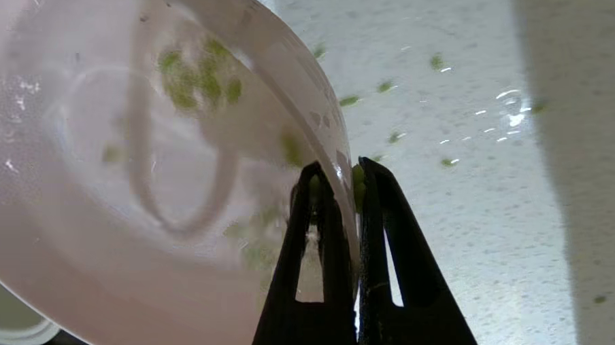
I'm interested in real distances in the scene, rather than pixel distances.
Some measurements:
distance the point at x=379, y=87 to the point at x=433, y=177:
3in
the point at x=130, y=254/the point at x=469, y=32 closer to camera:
The point at x=130, y=254
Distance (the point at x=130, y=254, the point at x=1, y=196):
2in
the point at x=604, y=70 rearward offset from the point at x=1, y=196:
3in
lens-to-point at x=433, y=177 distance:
12in
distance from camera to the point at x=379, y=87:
11in
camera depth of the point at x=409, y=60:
11in
